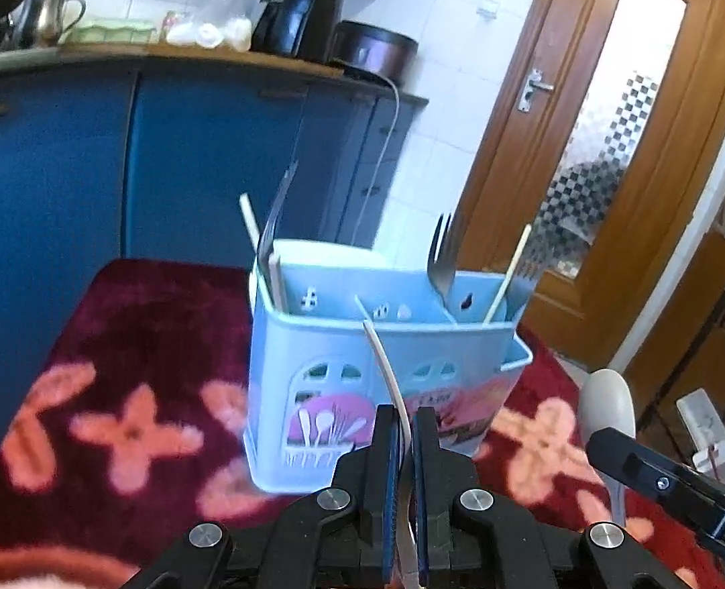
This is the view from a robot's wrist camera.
Give the 3D distance separating the spot at (483, 171) and the spot at (424, 98).
They're about 1.2 feet apart.
Give me the range from the camera to the spot at (424, 98).
The depth is 4.8 feet.
If I drew a straight line from the spot at (194, 326) to the spot at (497, 550), how long would it be?
Roughly 1.2 feet.
Could you check which is nearer to the camera, the spot at (106, 141) or the spot at (397, 119)?
The spot at (106, 141) sits closer.
What's the camera's distance to the spot at (464, 98)?
Roughly 4.7 feet from the viewpoint.
